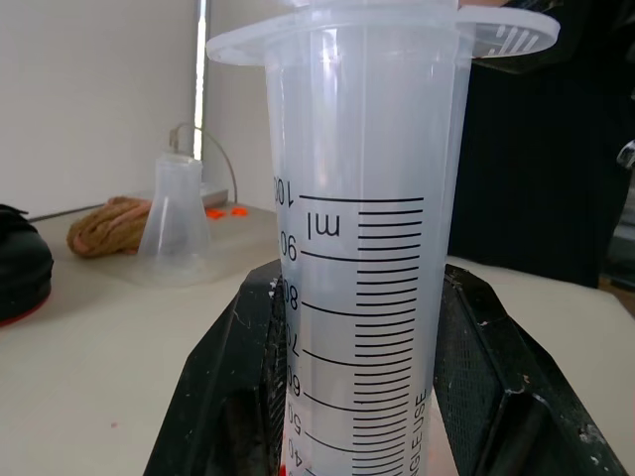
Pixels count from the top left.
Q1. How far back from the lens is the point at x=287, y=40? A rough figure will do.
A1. About 7 cm

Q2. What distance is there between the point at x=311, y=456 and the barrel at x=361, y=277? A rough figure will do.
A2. About 5 cm

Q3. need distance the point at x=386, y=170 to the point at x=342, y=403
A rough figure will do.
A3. About 5 cm

